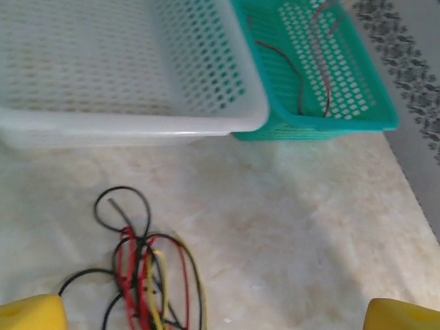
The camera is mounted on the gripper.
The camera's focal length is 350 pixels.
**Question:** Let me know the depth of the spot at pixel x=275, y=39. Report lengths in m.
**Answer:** 0.625 m

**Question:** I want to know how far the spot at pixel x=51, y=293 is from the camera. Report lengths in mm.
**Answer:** 269 mm

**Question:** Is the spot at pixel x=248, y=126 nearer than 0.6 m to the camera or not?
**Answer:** yes

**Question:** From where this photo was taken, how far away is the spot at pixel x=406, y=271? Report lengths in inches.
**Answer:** 21.3 in

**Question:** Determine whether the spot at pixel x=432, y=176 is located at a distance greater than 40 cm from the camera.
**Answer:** yes

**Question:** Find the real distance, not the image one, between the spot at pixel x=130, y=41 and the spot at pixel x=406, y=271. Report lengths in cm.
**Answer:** 52.2 cm

